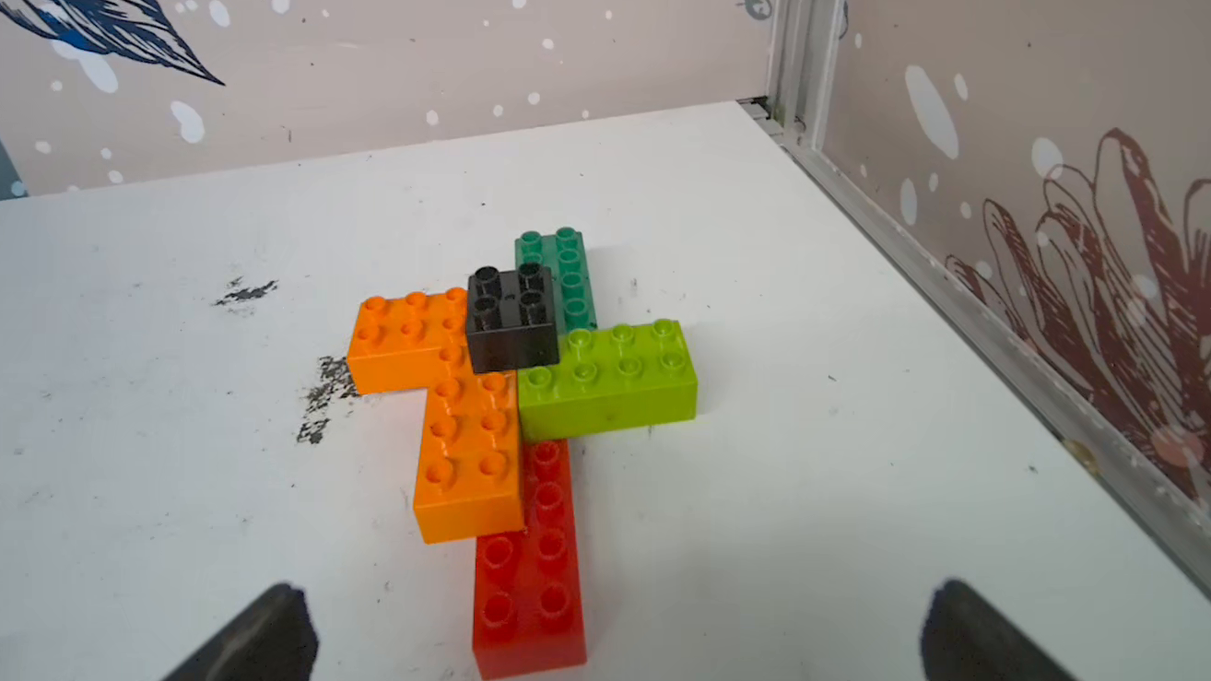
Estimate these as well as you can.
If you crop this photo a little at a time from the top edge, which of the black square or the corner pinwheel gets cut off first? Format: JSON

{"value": "the black square"}

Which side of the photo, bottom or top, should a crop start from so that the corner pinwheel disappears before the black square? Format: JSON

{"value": "bottom"}

